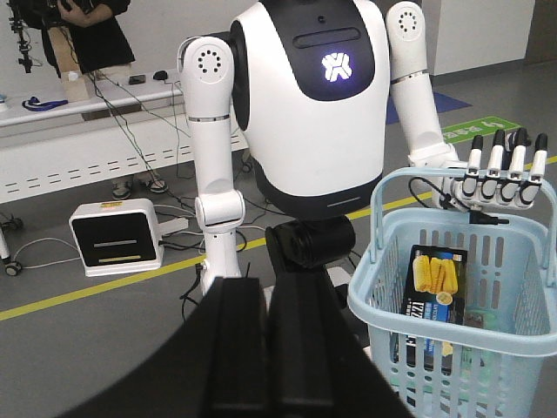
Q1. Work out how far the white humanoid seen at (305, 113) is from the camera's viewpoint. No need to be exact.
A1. 781 mm

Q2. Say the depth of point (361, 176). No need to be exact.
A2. 870 mm

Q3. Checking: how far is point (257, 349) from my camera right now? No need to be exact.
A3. 87 mm

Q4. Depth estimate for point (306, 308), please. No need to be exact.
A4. 99 mm

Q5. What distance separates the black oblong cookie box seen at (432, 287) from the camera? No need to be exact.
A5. 653 mm

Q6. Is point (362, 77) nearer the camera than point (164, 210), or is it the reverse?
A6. point (362, 77)

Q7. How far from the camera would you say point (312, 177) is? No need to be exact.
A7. 836 mm

